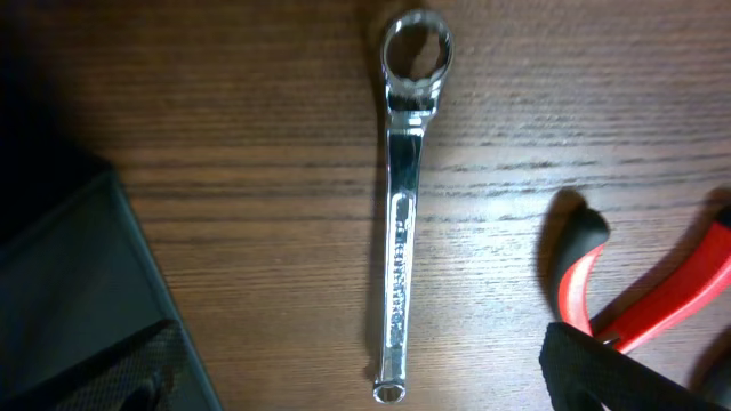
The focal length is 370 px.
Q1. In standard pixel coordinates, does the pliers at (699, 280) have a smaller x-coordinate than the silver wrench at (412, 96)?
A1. No.

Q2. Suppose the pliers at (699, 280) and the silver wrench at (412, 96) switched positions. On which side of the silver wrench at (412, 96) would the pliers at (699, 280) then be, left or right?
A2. Left.

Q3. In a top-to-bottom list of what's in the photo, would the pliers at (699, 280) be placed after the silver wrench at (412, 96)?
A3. Yes.

